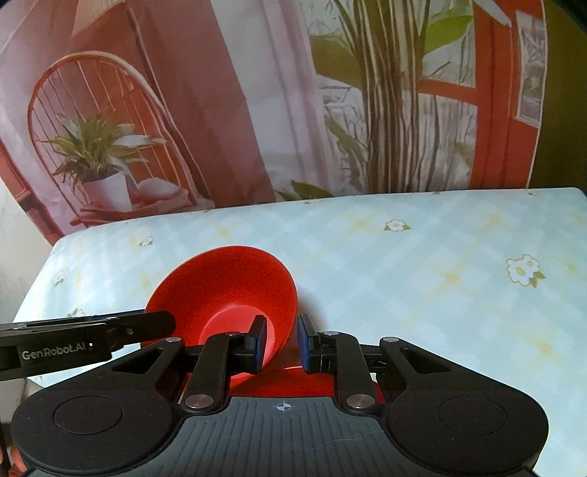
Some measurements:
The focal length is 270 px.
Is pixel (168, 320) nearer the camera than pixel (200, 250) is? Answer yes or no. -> yes
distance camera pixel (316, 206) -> 12.4 inches
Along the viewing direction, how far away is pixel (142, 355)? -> 2.9 inches
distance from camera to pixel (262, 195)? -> 16.5 inches
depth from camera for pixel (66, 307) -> 11.4 inches
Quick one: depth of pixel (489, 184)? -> 11.3 inches
